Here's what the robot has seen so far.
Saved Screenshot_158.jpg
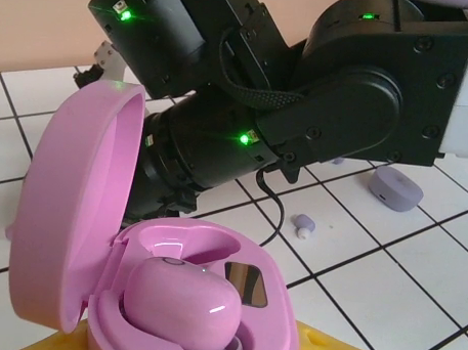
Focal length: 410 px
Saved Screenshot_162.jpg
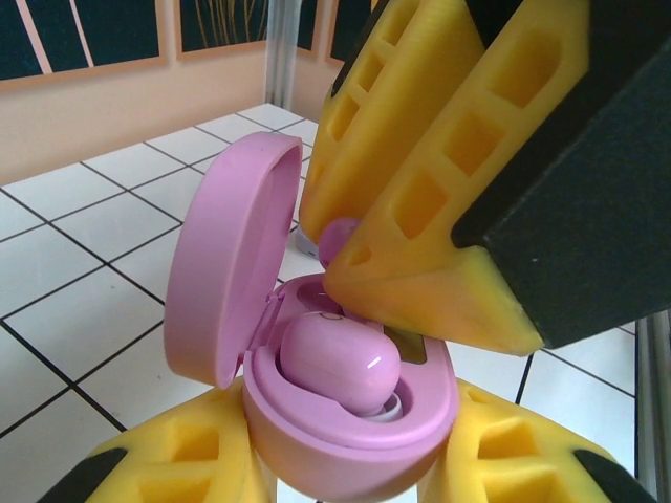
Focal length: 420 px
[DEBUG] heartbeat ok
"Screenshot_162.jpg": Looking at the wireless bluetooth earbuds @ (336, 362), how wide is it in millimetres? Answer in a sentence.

The true width of the wireless bluetooth earbuds @ (336, 362) is 14 millimeters.

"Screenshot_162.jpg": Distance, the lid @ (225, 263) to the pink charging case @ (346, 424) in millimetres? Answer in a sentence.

The estimated distance from the pink charging case @ (346, 424) to the lid @ (225, 263) is 30 millimeters.

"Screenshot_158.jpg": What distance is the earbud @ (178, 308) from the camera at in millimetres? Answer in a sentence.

Measured from the camera, the earbud @ (178, 308) is 66 millimeters away.

